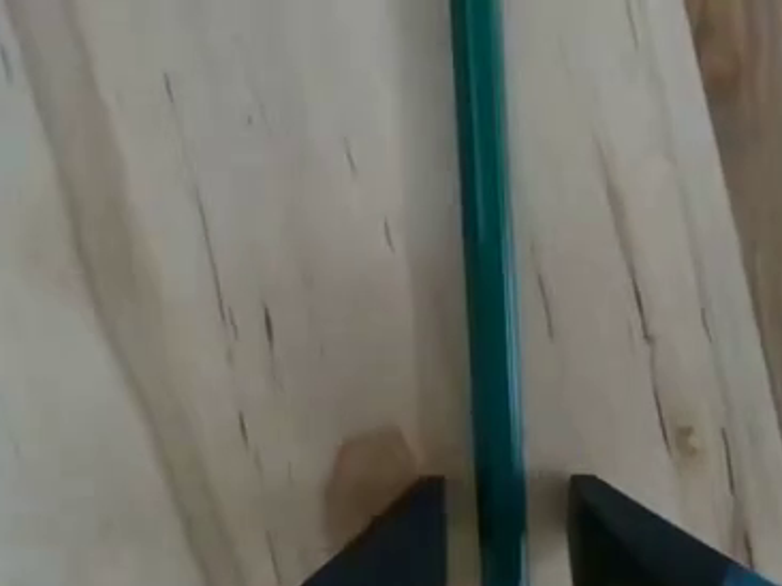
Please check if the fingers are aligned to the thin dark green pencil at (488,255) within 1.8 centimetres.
No
